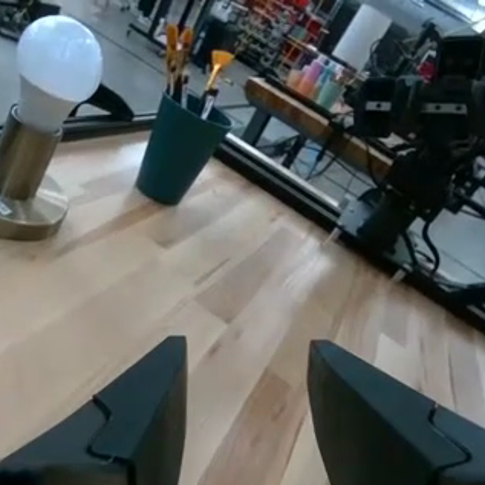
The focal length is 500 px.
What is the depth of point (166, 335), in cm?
33.9
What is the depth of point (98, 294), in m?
0.34
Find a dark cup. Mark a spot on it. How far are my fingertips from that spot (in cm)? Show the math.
Where the fingertips would meet: pixel (246, 367), depth: about 11.0 cm
Dark cup: pixel (185, 136), depth: about 50.0 cm
Forward = object depth - fingertip depth = 50.0 - 11.0 = 39.0 cm
Right of the fingertips: about -2.5 cm
Down from the fingertips: about -16.4 cm
Distance = sqrt(forward^2 + right^2 + down^2) = sqrt(39.0^2 + (-2.5)^2 + (-16.4)^2) = 42.4 cm
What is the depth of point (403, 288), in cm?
60.1
